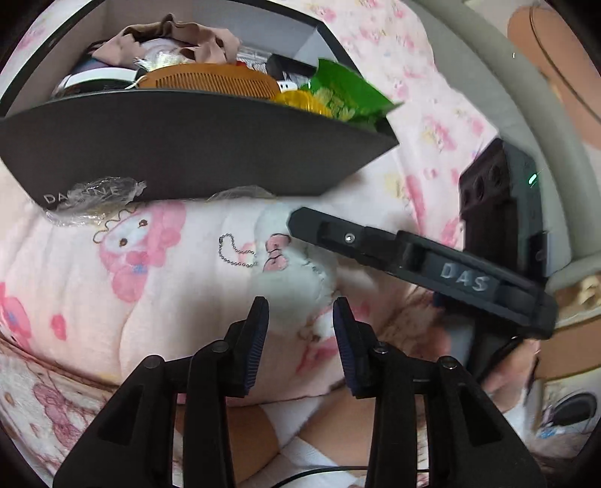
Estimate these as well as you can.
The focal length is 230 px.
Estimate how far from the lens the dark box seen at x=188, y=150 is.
0.124 m
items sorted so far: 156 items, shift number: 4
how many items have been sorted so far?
156 items
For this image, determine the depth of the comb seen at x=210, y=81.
0.140 m
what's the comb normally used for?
it's used for tidying and untangling hair.
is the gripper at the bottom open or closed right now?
it's open
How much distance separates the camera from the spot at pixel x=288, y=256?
0.186 m
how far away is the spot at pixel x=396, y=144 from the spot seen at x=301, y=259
0.130 m
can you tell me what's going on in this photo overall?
a dark box full of odds and ends sits on pink and white fabric with a cartoon print. a short ball chain and some clear crinkly plastic lie near the box. two black gripper fingers reach in from the bottom, and a hand is next to a black device marked das on the right.
